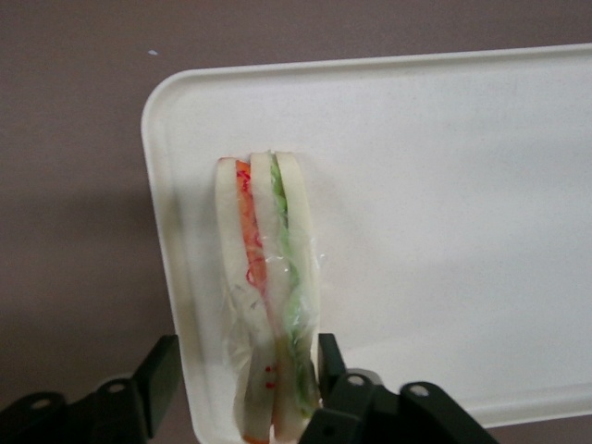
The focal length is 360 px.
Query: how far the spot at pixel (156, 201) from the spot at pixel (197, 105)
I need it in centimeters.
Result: Approx. 6 cm
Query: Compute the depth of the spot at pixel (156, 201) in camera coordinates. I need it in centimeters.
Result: Approx. 23 cm
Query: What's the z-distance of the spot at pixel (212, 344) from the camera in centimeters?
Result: Approx. 25 cm
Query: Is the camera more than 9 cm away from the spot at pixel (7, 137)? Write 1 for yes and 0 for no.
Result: 1
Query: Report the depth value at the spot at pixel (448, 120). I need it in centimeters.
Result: Approx. 23 cm
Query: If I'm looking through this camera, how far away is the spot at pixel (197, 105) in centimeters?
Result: Approx. 22 cm
